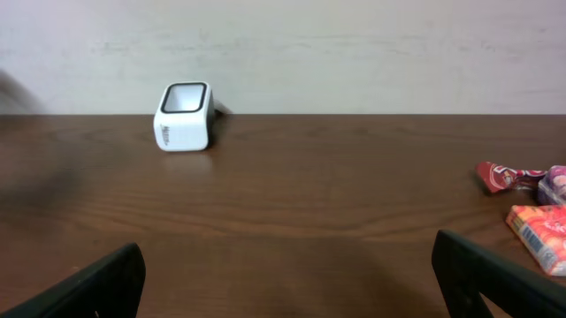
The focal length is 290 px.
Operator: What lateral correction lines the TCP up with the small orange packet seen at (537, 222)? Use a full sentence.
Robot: Taken left-right from the claw, the small orange packet seen at (537, 222) is located 10 in to the right.
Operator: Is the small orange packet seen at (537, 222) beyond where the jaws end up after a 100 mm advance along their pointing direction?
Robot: yes
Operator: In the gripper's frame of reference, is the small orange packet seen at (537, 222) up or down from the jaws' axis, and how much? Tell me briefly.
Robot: Shift 4 in down.
